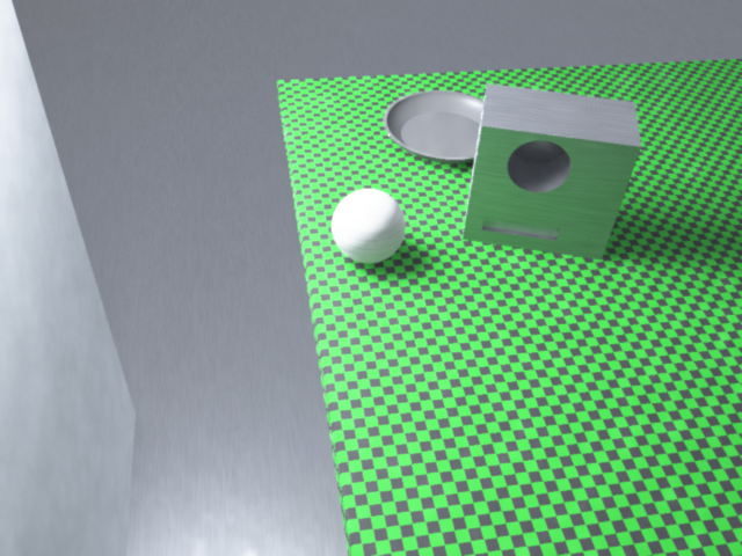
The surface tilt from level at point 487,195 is 90 deg.
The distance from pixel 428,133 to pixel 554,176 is 8.4 in.
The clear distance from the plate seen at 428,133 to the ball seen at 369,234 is 4.6 in.
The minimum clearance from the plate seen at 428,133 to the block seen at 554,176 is 1.5 in.
